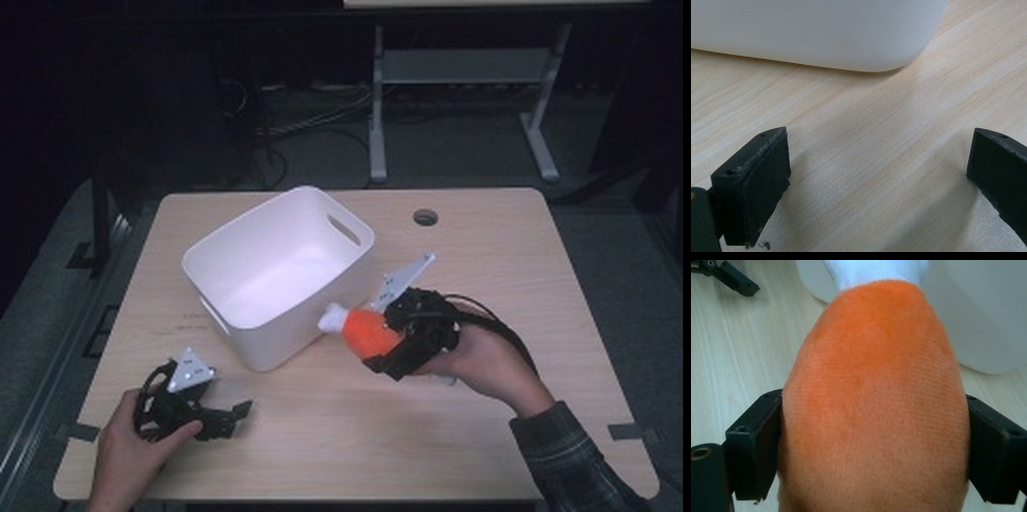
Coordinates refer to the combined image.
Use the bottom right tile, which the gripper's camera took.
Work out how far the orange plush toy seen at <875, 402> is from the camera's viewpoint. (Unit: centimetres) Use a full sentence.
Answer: From the viewpoint of this photo, the orange plush toy seen at <875, 402> is 6.8 cm away.
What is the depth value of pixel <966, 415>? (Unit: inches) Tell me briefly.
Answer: The z-distance from the camera to pixel <966, 415> is 3.2 in.
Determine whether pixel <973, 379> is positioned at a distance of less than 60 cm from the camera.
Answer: Yes
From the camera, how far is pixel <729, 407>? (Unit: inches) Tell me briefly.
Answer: In camera coordinates, pixel <729, 407> has a depth of 8.3 in.
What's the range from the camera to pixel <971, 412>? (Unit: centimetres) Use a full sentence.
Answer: From the viewpoint of this photo, pixel <971, 412> is 8.2 cm away.
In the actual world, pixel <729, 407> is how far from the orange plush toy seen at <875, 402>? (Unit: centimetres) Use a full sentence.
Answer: The vector from pixel <729, 407> to the orange plush toy seen at <875, 402> has a length of 19.2 cm.
